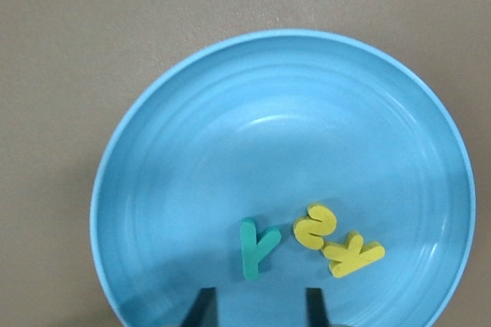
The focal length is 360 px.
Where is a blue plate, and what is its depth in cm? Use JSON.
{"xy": [261, 110], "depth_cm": 18.9}
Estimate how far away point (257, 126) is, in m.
0.191
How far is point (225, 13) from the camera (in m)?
0.185
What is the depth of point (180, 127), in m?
0.183
